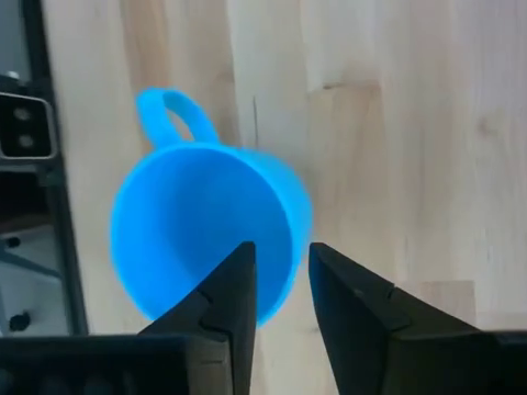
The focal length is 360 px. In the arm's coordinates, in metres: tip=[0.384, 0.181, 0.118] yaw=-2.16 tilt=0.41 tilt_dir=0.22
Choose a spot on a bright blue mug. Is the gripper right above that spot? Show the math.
Bright blue mug: at (211, 195)
Spot straight below the gripper: (332, 212)
Gap right in the image ≈ -0.075 m
Gap up in the image ≈ 0.009 m
Image right, in the arm's axes = (cos(yaw), sin(yaw)) = (cos(-2.16), sin(-2.16)) = (-0.556, -0.831)
Image up, in the arm's axes = (-sin(yaw), cos(yaw)) = (0.831, -0.556)
Move = gap right × image right + gap up × image up = -0.075 × (-0.556, -0.831) + 0.009 × (0.831, -0.556) = (0.049, 0.057) m
Target = tip + move = (0.384, 0.181) + (0.049, 0.057) = (0.433, 0.238) m
Length of the move = √(0.049² + 0.057²) = 0.075 m
Lined up (within 0.02 m)? 0.075 ≥ 0.02, so no
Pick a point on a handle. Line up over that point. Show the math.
Handle: at (157, 99)
Spot straight below the gripper: (332, 212)
Gap right in the image ≈ -0.072 m
Gap up in the image ≈ 0.058 m
Image right, in the arm's axes = (cos(yaw), sin(yaw)) = (cos(-2.16), sin(-2.16)) = (-0.556, -0.831)
Image up, in the arm's axes = (-sin(yaw), cos(yaw)) = (0.831, -0.556)
Move = gap right × image right + gap up × image up = -0.072 × (-0.556, -0.831) + 0.058 × (0.831, -0.556) = (0.088, 0.028) m
Target = tip + move = (0.384, 0.181) + (0.088, 0.028) = (0.472, 0.209) m
Length of the move = √(0.088² + 0.028²) = 0.092 m
Lined up before the move (within 0.02 m)? 0.092 ≥ 0.02, so no
